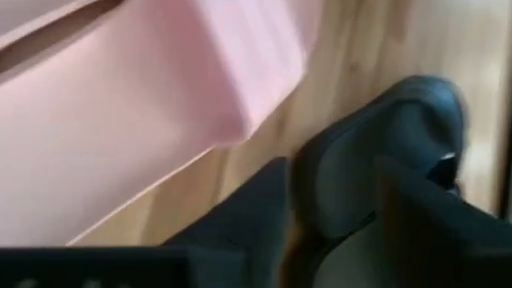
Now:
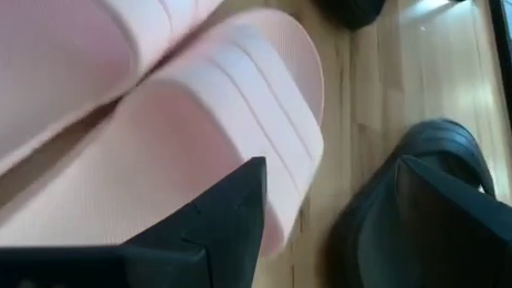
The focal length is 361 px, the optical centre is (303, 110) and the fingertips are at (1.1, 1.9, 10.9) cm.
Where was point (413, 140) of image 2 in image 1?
[400, 88]
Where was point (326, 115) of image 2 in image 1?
[319, 48]
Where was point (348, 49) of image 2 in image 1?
out of view
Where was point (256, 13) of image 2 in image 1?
out of view
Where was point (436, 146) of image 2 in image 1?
[419, 98]
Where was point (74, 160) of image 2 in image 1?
[87, 34]
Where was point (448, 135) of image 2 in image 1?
[434, 91]
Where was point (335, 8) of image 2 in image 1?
out of view
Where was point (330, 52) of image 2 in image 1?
out of view
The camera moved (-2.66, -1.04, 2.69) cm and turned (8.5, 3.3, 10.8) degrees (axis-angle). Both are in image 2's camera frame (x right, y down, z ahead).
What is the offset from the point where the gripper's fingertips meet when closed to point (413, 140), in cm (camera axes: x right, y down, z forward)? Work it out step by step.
In image 1: (400, 88)
Lens distortion: small
Corrected for the turn = (400, 88) rotated by (-8.5, -3.3, -10.8) degrees = (377, 126)
Parallax in x = 377 - 413 = -36 px
Pixels from centre = 377 - 303 = 74 px
Depth = (focal length * move right - pixels from centre * move ahead) / parallax = (361 * (-2.66) - 74 * 2.69) / (-36) = (-960.26 - 199.06) / (-36) = -1159.32 / (-36) = 32.2 cm
Right of the camera = (x - centre x) * depth / focal length = (413 - 303) * 32.2 / 361 = 9.8 cm
Down from the camera = (y - centre y) * depth / focal length = (140 - 110) * 32.2 / 361 = 2.7 cm
From the fingertips = (right, down, depth) - fingertips = (9.8, 2.7, 32.2) - (1.1, 1.9, 10.9) = (8.7, 0.8, 21.3) cm
Between the fingers? no
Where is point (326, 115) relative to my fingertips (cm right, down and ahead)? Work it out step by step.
In image 1: (319, 48)
Lens distortion: small
Corrected for the turn = (319, 48) rotated by (-8.5, -3.3, -10.8) degrees = (291, 102)
Parallax in x = 291 - 326 = -35 px
Pixels from centre = 291 - 303 = -12 px
Depth = (focal length * move right - pixels from centre * move ahead) / parallax = (361 * (-2.66) - (-12) * 2.69) / (-35) = (-960.26 - (-32.28)) / (-35) = -927.98 / (-35) = 26.5 cm
Right of the camera = (x - centre x) * depth / focal length = (326 - 303) * 26.5 / 361 = 1.7 cm
Down from the camera = (y - centre y) * depth / focal length = (115 - 110) * 26.5 / 361 = 0.4 cm
From the fingertips = (right, down, depth) - fingertips = (1.7, 0.4, 26.5) - (1.1, 1.9, 10.9) = (0.6, -1.5, 15.6) cm
Between the fingers? no
